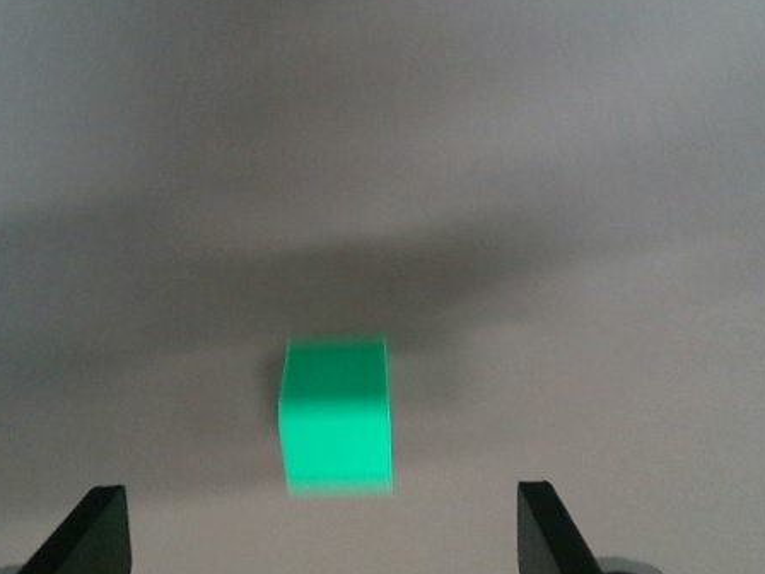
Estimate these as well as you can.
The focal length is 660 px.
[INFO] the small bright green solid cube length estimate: 2.1 inches
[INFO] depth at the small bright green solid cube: 8.5 inches
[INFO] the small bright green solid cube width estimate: 1.4 inches
